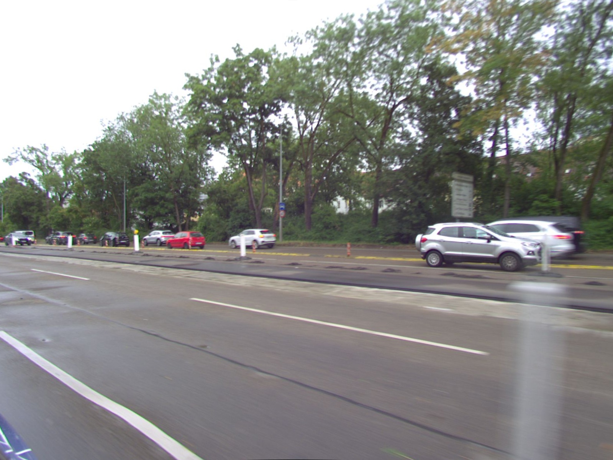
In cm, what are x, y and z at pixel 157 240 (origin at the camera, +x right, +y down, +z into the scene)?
(-1522, 109, 3861)

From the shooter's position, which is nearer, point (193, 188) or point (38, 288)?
point (38, 288)

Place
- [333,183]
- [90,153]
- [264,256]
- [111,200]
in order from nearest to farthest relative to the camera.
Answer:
[264,256] < [333,183] < [90,153] < [111,200]

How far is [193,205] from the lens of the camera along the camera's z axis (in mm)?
45730

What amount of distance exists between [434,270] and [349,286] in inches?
166

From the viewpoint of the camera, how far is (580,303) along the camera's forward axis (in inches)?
290

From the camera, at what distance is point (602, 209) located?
66.5 feet

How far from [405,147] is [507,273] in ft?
44.8

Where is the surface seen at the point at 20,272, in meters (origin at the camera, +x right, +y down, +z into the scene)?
(-11.09, 1.59, 14.52)

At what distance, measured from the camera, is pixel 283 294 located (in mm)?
32150

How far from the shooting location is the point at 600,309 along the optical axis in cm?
696

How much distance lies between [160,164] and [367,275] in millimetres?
36766

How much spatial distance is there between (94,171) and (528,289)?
199ft

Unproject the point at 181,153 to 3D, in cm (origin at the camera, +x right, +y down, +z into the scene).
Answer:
(-1603, -954, 4855)

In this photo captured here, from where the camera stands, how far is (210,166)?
45.7 meters

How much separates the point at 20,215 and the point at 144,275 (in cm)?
8434

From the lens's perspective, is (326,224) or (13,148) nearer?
(326,224)

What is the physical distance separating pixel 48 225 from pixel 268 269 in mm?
69813

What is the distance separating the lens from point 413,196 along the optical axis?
2397 centimetres

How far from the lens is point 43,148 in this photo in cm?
6587

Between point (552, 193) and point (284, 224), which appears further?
point (284, 224)

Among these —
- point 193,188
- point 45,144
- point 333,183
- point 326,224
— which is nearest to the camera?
point 326,224

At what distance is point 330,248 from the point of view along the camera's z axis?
27.3m
